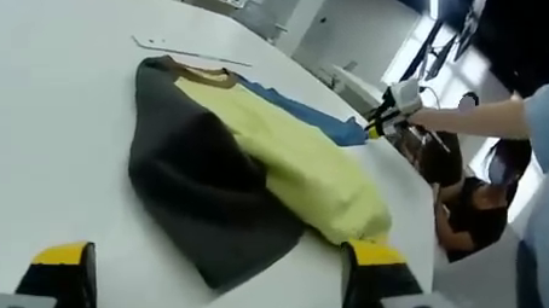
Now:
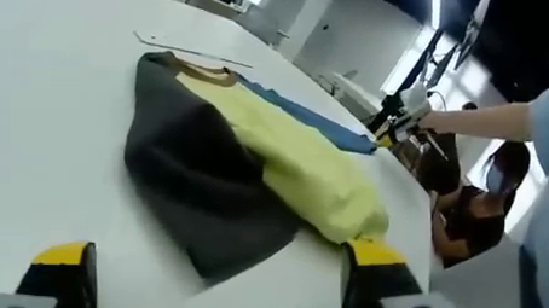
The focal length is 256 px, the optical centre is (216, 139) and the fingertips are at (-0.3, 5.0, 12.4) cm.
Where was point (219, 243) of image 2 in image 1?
[225, 253]
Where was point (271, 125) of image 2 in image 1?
[272, 127]
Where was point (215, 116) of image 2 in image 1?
[217, 124]
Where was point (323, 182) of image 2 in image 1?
[325, 186]
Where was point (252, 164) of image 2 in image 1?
[255, 173]
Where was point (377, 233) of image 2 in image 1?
[380, 233]
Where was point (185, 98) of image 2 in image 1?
[186, 106]
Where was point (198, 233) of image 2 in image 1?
[204, 244]
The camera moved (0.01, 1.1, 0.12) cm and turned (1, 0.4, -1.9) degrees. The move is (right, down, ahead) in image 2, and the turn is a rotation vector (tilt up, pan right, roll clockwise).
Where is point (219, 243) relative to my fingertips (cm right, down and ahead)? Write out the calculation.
Same point in image 1: (225, 253)
Lens distortion: too large to triangulate
Depth ≈ 15.2 cm
Right of the camera ≈ 0.2 cm
Down from the camera ≈ 6.6 cm
From the fingertips = (right, down, depth) − fingertips = (0.2, 6.6, 15.2) − (-0.3, 5.0, 12.4) = (0.5, 1.6, 2.8) cm
Between the fingers? no
